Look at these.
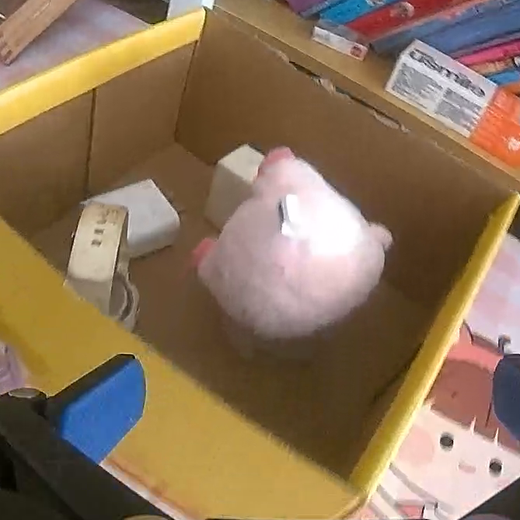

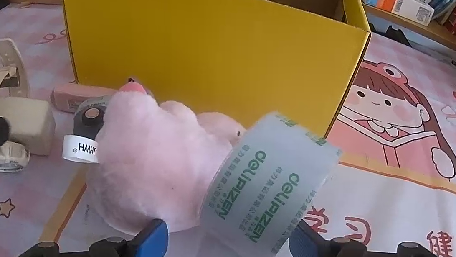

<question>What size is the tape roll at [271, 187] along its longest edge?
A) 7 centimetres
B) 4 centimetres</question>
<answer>A</answer>
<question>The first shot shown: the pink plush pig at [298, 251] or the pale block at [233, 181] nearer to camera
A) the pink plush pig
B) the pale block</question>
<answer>A</answer>
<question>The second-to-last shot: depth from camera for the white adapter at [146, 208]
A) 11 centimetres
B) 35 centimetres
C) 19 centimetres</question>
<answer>B</answer>
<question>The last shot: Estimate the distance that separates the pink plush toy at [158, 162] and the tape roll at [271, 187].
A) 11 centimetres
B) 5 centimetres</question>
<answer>B</answer>
